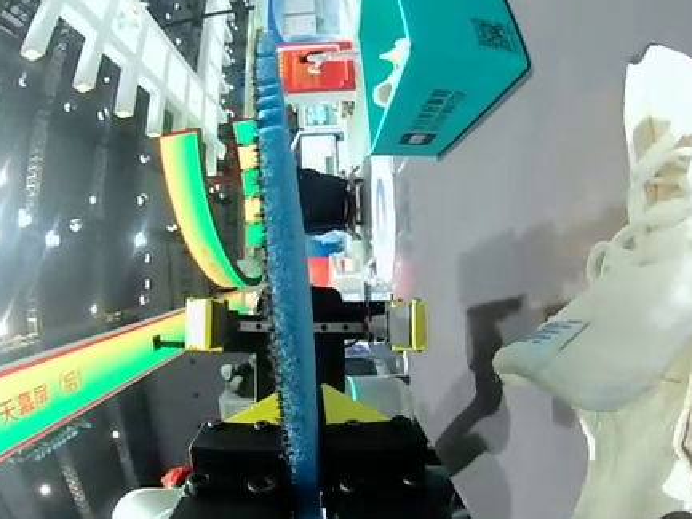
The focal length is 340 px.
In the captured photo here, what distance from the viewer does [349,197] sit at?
23.371 feet

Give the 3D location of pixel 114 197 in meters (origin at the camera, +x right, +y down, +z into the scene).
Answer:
(-4.510, -1.266, 5.469)

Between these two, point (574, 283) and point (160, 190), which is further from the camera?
point (160, 190)

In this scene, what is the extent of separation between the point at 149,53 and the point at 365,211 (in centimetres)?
608.6

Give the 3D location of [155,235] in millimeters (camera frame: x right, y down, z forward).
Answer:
(-4242, -561, 6759)

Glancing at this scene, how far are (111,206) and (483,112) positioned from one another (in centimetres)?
689.8

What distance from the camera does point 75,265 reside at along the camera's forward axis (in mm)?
4556

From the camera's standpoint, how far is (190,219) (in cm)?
734.6

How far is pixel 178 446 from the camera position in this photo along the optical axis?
606.4 centimetres

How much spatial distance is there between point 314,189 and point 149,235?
3774 mm

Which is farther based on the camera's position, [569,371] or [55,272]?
[55,272]

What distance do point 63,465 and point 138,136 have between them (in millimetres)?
6780

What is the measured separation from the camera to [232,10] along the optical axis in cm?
736.0

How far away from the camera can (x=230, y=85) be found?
321.67 inches

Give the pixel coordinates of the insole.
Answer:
(282,265)

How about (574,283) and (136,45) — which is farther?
(136,45)

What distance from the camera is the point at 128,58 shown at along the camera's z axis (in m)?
5.068

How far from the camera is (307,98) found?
7.320 meters
